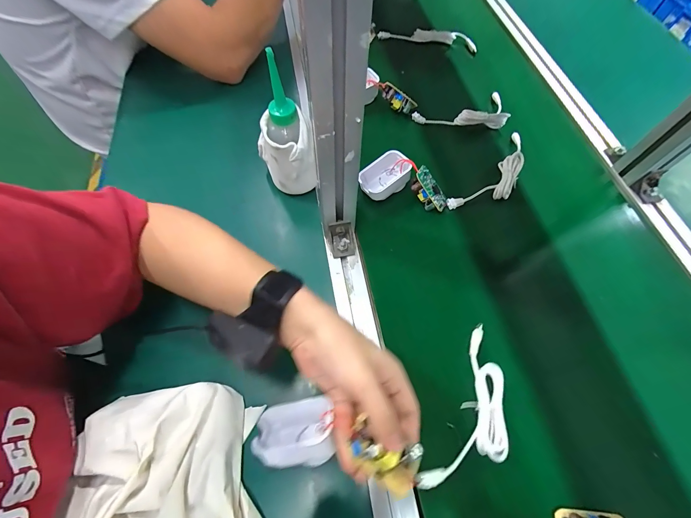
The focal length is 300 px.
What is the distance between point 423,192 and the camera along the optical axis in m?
0.41

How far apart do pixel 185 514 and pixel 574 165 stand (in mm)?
662

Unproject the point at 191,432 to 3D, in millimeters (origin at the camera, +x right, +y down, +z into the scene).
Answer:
(-141, 159, 279)

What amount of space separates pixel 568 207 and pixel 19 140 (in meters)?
1.14

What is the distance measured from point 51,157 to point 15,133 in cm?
7.9

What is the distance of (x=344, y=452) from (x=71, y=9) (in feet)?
2.21

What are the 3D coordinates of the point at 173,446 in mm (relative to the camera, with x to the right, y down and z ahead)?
(-151, 165, 269)

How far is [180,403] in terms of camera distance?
0.29 metres

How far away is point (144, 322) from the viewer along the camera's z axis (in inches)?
13.22

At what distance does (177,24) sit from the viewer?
0.41 m

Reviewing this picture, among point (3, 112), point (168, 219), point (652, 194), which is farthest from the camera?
point (3, 112)

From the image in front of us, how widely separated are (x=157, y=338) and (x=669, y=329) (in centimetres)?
61.7

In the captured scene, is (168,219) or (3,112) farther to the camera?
(3,112)

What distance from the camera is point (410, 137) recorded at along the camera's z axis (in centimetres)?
52.3

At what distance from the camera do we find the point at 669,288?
0.39 meters

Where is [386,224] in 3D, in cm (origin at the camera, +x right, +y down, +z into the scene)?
(5.6, -4.7, 41.9)

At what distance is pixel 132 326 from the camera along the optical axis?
335mm

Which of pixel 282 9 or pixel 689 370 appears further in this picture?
pixel 282 9

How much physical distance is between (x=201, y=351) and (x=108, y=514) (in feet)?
0.47

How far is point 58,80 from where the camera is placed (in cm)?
53.6

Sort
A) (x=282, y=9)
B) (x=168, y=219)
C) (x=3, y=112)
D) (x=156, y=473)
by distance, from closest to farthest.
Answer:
(x=156, y=473), (x=168, y=219), (x=282, y=9), (x=3, y=112)

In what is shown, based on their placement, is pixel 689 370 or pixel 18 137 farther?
pixel 18 137

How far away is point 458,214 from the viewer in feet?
1.40
